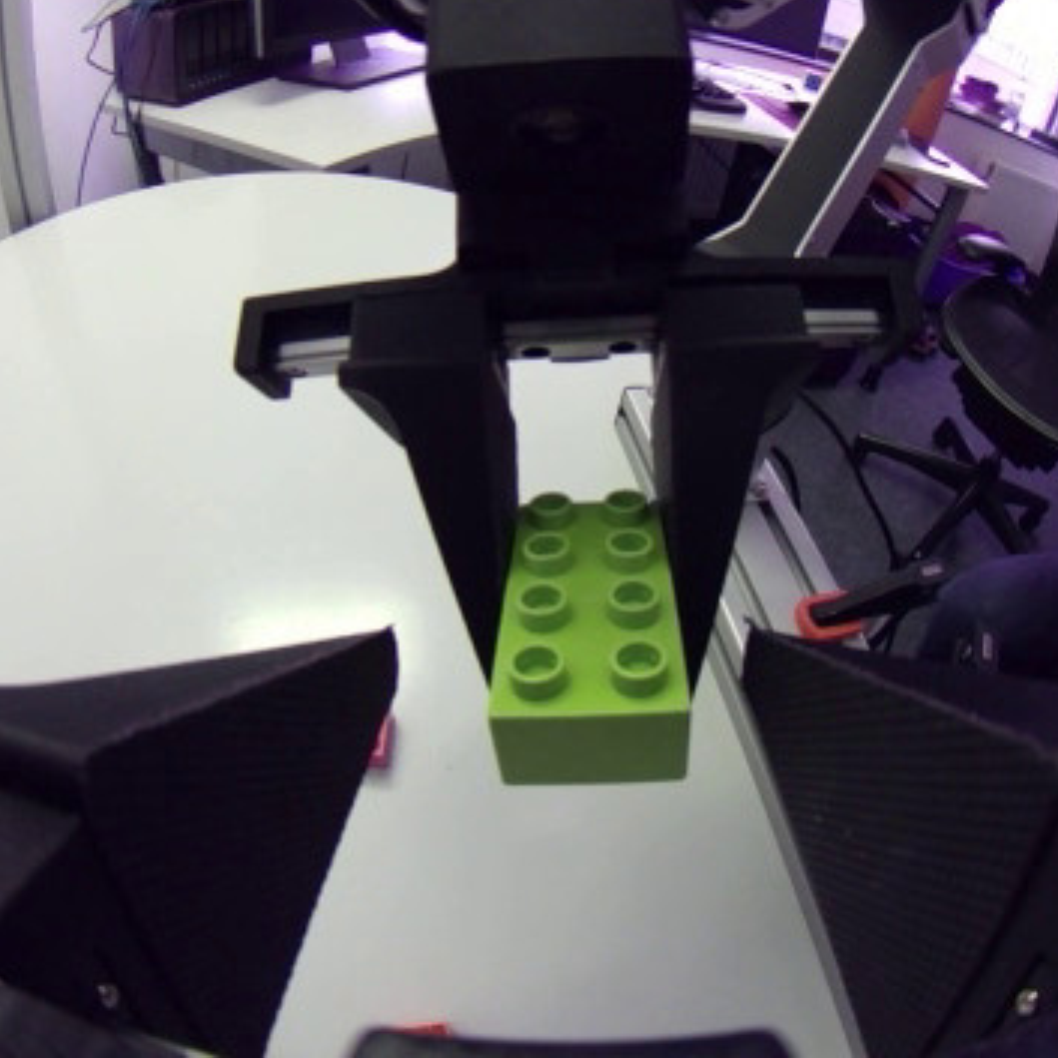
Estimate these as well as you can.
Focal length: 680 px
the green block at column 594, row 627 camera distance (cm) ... 11.4
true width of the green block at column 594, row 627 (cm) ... 3.0
